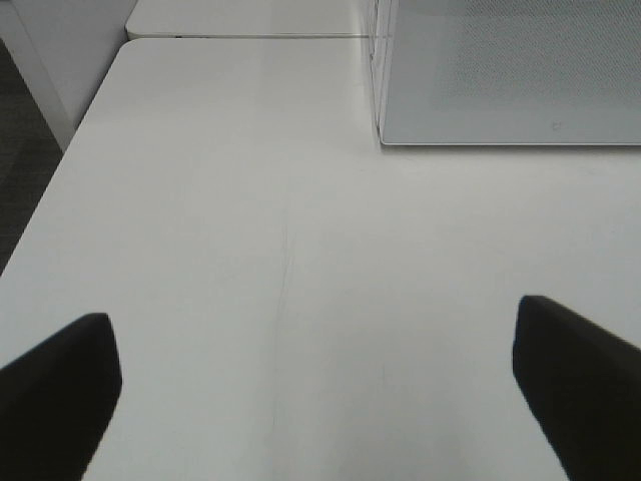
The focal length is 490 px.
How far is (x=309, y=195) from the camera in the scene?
50.2 cm

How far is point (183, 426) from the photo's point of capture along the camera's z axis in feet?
1.162

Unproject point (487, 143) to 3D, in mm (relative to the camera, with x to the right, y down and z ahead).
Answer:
(181, -80, 532)

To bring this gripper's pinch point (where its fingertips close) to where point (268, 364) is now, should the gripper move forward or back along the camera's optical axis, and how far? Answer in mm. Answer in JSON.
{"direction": "forward", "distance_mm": 263}

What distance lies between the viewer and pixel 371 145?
55.3 centimetres

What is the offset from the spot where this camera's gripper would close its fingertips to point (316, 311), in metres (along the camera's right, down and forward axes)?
(-0.001, 0.046, 0.293)

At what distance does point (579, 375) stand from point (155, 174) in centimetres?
49.1

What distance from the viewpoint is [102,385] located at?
0.112 meters

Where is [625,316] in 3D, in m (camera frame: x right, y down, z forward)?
(0.249, 0.079, 0.405)

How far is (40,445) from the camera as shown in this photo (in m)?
0.089

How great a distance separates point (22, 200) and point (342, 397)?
1479 millimetres

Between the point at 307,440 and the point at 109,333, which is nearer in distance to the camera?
the point at 109,333

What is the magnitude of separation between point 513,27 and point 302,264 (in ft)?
0.907

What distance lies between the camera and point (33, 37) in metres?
0.508

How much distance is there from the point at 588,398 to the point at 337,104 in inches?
21.23

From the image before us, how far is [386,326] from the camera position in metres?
0.404

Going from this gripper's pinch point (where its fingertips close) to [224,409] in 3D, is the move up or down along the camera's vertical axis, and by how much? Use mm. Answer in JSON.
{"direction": "down", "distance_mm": 107}

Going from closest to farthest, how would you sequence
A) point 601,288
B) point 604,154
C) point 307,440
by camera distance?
1. point 307,440
2. point 601,288
3. point 604,154

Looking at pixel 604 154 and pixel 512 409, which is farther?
pixel 604 154

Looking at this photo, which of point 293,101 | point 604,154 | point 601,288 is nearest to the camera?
point 601,288

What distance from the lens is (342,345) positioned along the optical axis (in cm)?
39.3

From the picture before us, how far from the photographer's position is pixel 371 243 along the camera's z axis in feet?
1.514

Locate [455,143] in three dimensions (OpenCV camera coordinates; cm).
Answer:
(14.7, -8.0, 53.2)

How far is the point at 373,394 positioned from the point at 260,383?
0.084 metres

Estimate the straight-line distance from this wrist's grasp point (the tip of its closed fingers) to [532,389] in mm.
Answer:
50

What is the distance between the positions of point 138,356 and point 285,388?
119 mm

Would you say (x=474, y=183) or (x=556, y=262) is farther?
(x=474, y=183)
